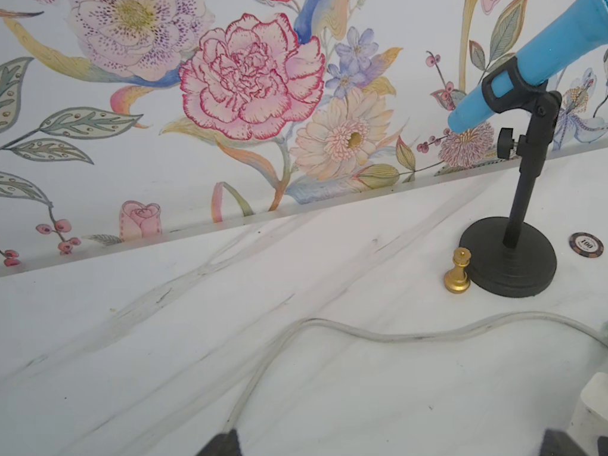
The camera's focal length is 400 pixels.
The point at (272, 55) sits 45 cm from the camera.
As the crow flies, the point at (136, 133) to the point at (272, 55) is 16 cm.
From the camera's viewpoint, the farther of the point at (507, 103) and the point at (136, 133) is the point at (136, 133).
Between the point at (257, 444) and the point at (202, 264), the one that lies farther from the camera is the point at (202, 264).
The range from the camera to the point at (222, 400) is 37 cm.
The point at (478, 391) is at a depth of 33 cm.
